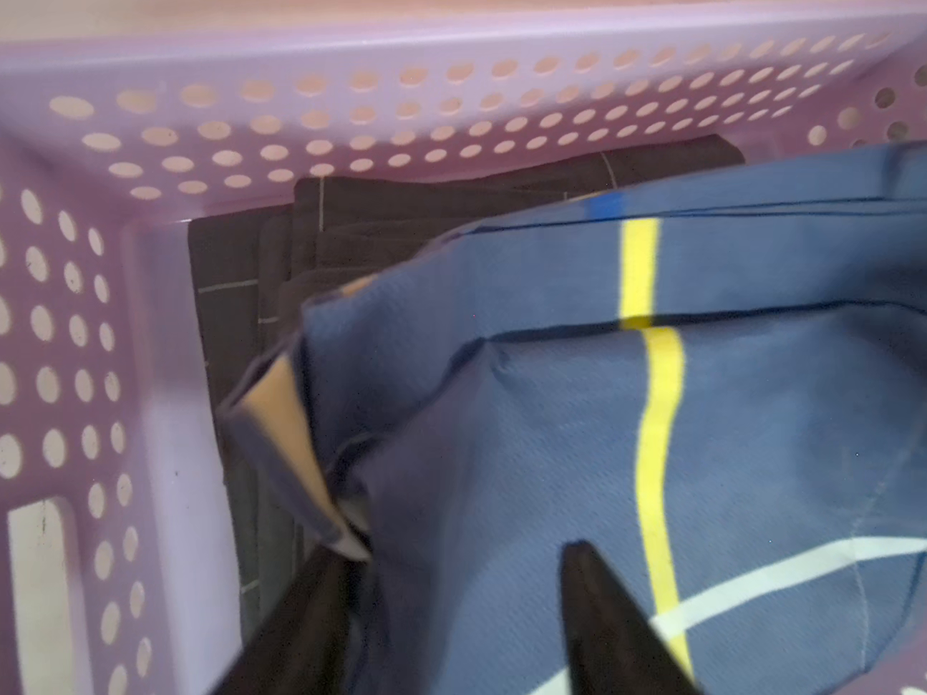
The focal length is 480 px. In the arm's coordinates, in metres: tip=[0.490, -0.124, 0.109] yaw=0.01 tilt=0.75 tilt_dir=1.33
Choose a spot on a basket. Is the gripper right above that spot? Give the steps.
Basket: pixel (49, 152)
Spot straight below the gripper: (398, 500)
Error right in the image: about -0.104 m
Error up in the image: about 0.093 m
Image right, in the arm's axes = (cos(yaw), sin(yaw)) = (cos(0.01), sin(0.01)) = (1.000, 0.010)
Image up, in the arm's axes = (-sin(yaw), cos(yaw)) = (-0.010, 1.000)
Move = error right * image right + error up * image up = -0.104 * (1.000, 0.010) + 0.093 * (-0.010, 1.000) = (-0.105, 0.092) m
Target = tip + move = (0.490, -0.124) + (-0.105, 0.092) = (0.385, -0.032) m
Length of the move = sqrt((-0.105)^2 + 0.092^2) = 0.140 m
Lined up (within 0.02 m)? 0.140 >= 0.02, so no
